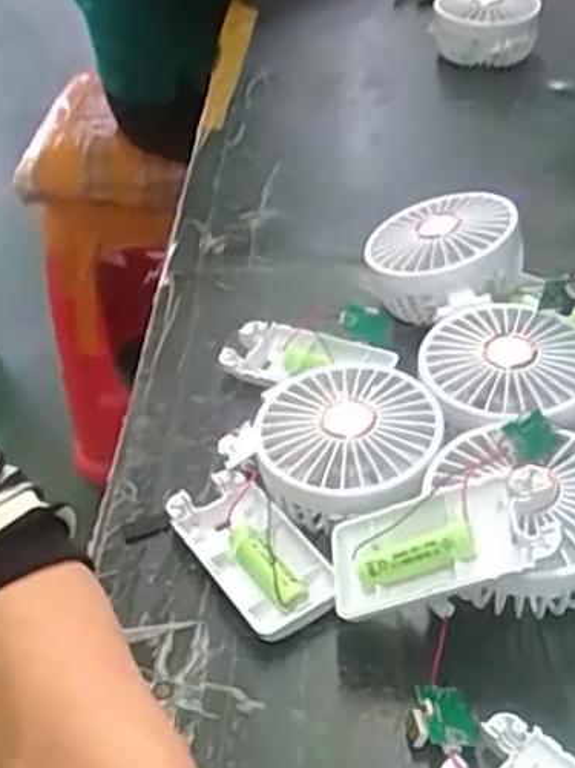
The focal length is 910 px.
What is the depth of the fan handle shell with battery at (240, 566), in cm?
41.3
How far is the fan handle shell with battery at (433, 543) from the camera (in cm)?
36.2
